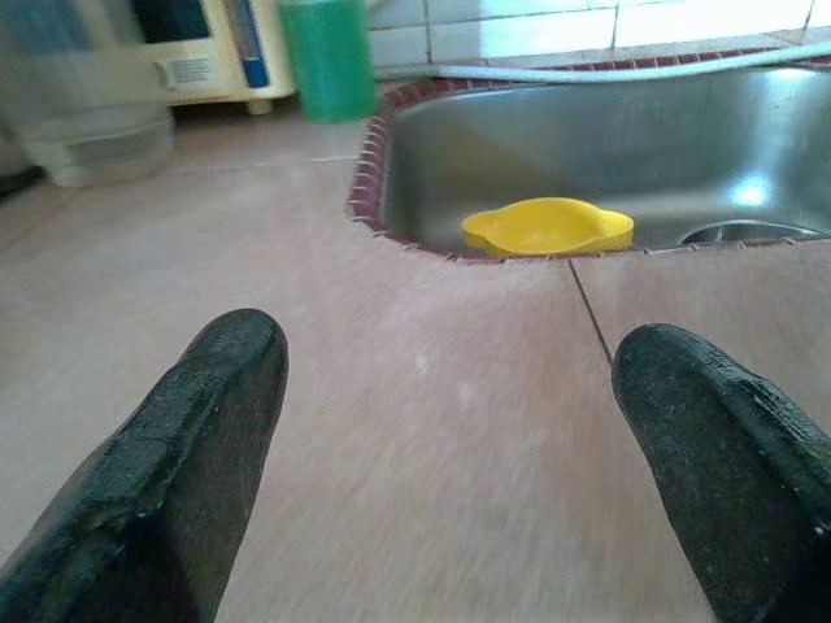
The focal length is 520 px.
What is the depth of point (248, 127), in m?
0.41
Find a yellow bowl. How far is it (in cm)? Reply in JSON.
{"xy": [547, 226], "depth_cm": 46.4}
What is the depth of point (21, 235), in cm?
29.0
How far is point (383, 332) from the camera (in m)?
0.19
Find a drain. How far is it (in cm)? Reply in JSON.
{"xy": [729, 230], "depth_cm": 49.9}
